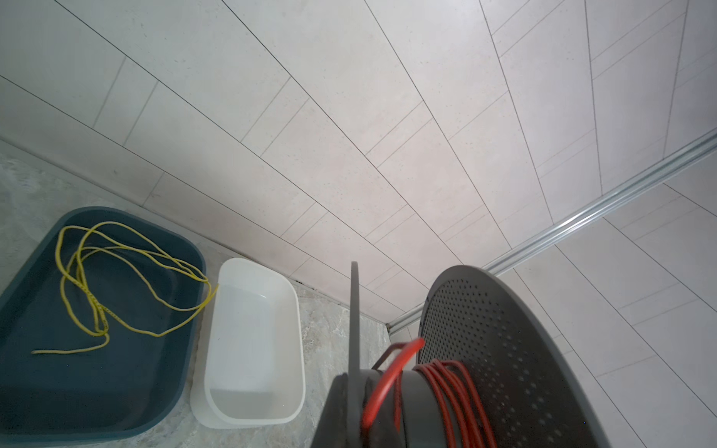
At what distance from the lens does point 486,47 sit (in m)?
0.423

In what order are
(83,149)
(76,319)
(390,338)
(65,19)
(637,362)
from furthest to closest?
(390,338), (637,362), (83,149), (65,19), (76,319)

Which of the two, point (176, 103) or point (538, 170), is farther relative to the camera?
point (538, 170)

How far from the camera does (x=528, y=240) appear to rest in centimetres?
77.2

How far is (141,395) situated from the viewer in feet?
0.937

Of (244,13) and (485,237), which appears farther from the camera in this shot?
(485,237)

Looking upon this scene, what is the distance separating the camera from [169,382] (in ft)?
0.941

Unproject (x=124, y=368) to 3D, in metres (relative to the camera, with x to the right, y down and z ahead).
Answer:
(-0.280, 0.161, 0.289)

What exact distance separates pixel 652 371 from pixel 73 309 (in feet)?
3.263

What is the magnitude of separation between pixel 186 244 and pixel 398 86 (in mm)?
405

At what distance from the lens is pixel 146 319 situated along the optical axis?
0.335m

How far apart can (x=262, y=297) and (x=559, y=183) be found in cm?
73.7

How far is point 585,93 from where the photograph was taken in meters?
0.508

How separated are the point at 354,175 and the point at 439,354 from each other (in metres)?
0.409

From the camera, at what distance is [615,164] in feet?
2.120

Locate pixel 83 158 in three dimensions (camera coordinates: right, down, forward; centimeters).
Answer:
(-42.5, -9.4, 39.0)

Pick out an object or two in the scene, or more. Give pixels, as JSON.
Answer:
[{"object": "red wire", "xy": [388, 376]}]

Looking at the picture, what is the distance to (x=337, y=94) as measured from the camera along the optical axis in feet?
1.371
